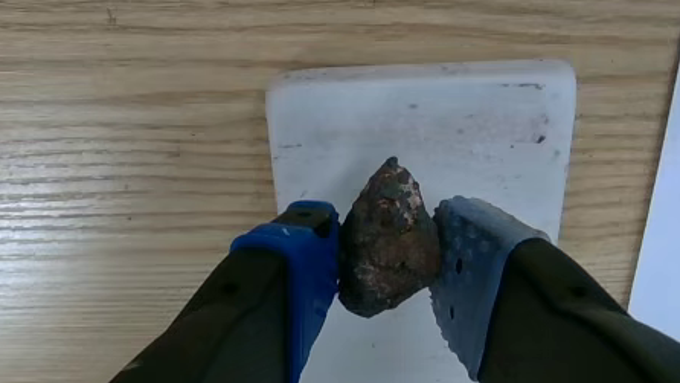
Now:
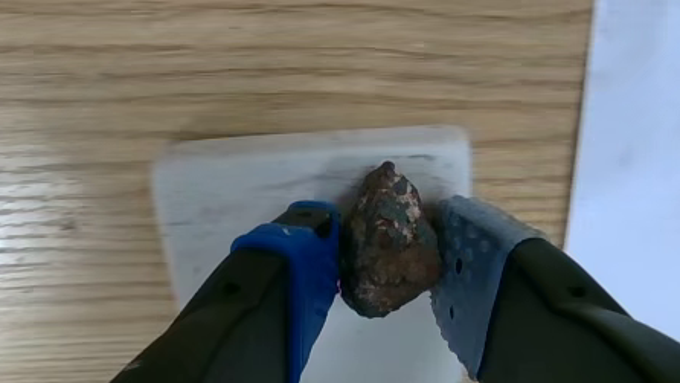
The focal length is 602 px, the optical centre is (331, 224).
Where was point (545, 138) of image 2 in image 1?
[643, 75]
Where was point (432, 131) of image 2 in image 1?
[535, 64]
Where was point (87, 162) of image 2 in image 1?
[199, 90]
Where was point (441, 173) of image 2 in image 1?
[548, 103]
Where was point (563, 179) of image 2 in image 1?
[657, 117]
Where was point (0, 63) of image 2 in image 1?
out of view
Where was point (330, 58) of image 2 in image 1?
out of view
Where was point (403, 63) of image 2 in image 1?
out of view
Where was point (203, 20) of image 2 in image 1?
out of view
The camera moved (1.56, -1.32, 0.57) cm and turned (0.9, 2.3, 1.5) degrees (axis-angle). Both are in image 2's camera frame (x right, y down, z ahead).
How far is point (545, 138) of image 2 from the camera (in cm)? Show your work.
Same point in image 1: (643, 75)
Lens distortion: small
Without the rotation = (643, 75) rotated by (-0.9, -2.3, -1.5) degrees = (608, 80)
Shift in x = 608 - 545 = 63 px
Pixels from centre = 608 - 331 = 277 px
Depth = (focal length * move right - pixels from centre * move ahead) / shift = (602 * 1.56 - 277 * 0.57) / 63 = (939.12 - 157.89) / 63 = 781.23 / 63 = 12.4 cm
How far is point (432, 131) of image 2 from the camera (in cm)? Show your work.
Same point in image 1: (535, 64)
Lens distortion: small
Without the rotation = (535, 64) rotated by (-0.9, -2.3, -1.5) degrees = (504, 71)
Shift in x = 504 - 432 = 72 px
Pixels from centre = 504 - 331 = 173 px
Depth = (focal length * move right - pixels from centre * move ahead) / shift = (602 * 1.56 - 173 * 0.57) / 72 = (939.12 - 98.61) / 72 = 840.51 / 72 = 11.7 cm
